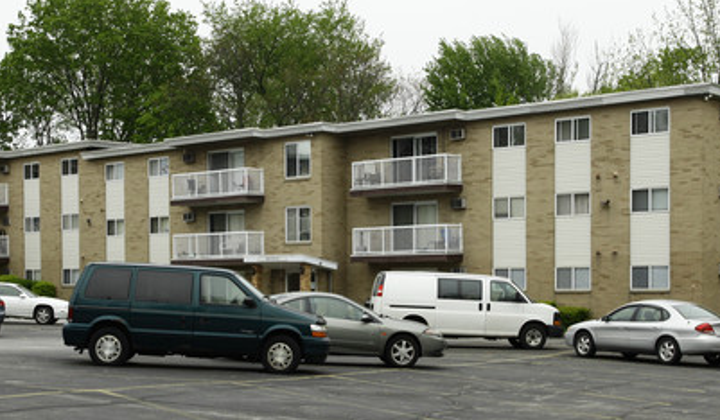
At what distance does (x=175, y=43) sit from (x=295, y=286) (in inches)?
1065

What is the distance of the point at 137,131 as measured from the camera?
6662 cm

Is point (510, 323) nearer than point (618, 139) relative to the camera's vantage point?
Yes

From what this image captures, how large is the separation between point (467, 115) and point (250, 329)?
23262 millimetres

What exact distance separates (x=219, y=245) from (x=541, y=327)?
2058 centimetres

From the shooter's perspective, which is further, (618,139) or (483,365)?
(618,139)

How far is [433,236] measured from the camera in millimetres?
40990

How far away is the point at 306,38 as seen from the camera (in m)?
68.0

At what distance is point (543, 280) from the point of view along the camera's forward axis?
39.1m

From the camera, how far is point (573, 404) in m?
16.5

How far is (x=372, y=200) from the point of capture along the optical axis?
44.3 metres

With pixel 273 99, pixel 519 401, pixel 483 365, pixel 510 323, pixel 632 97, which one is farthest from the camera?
pixel 273 99

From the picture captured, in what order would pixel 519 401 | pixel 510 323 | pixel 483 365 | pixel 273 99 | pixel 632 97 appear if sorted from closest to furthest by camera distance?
pixel 519 401 < pixel 483 365 < pixel 510 323 < pixel 632 97 < pixel 273 99

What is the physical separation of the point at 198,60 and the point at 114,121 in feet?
21.9

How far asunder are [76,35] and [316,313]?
1895 inches

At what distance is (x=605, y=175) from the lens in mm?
37599

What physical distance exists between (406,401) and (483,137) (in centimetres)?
2588

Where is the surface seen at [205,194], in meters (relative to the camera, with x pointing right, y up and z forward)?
(-6.67, 0.66, 47.19)

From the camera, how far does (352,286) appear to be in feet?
146

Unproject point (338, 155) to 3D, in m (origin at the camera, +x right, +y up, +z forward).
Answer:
(-0.89, 2.27, 45.22)

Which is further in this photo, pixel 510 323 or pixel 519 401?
pixel 510 323

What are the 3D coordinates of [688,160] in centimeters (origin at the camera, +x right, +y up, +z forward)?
(1067, 161, 3576)

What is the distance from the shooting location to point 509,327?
29.2m
